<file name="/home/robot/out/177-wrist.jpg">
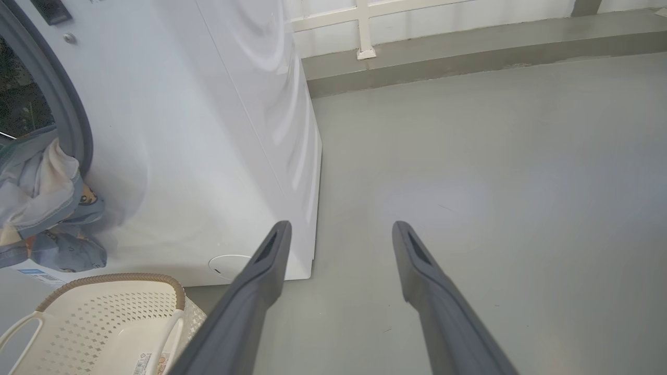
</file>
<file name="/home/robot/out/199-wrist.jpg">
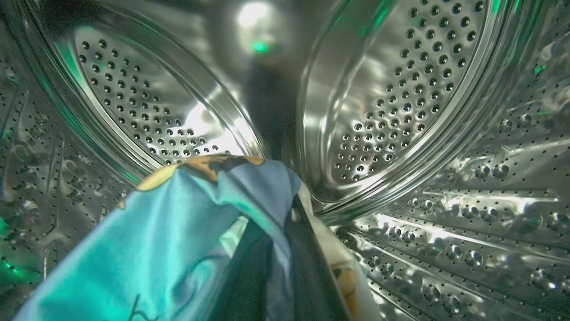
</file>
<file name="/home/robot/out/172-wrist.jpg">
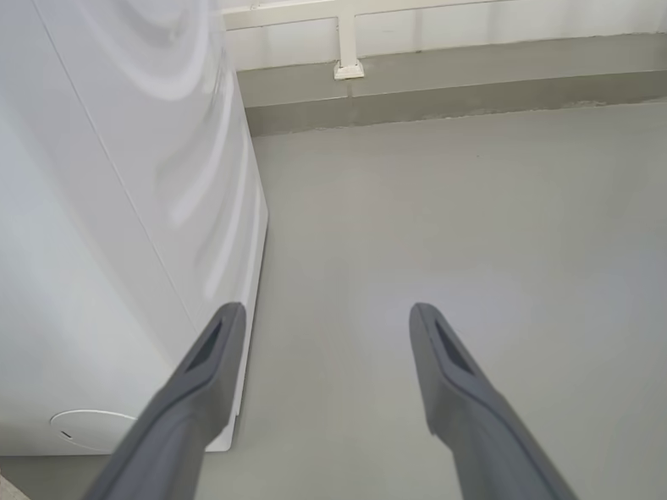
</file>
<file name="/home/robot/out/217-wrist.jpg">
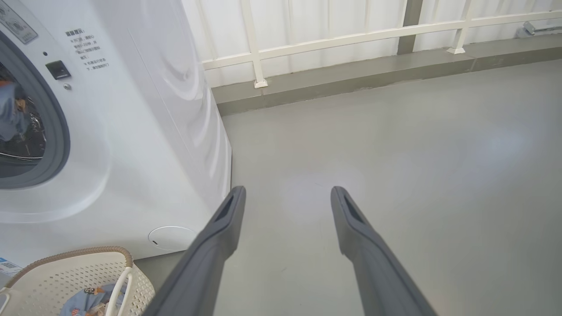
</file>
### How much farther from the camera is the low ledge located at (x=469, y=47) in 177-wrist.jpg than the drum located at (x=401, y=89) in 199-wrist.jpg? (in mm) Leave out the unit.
655

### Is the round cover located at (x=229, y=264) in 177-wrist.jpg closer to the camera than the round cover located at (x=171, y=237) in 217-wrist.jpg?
Yep

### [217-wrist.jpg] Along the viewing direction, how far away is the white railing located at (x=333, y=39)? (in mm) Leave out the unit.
1077

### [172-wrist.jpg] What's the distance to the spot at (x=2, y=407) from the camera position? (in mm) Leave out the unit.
338

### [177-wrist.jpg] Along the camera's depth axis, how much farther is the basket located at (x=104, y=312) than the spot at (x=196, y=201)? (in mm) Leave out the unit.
132

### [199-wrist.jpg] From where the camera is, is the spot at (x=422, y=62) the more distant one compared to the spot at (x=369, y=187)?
Nope

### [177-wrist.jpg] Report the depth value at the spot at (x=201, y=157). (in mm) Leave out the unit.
255

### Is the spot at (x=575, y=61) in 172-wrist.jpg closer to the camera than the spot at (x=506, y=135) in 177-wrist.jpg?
Nope

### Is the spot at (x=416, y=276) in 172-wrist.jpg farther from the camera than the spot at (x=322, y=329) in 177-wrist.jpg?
Yep

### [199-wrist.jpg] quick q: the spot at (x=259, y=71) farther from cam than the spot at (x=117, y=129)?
Nope

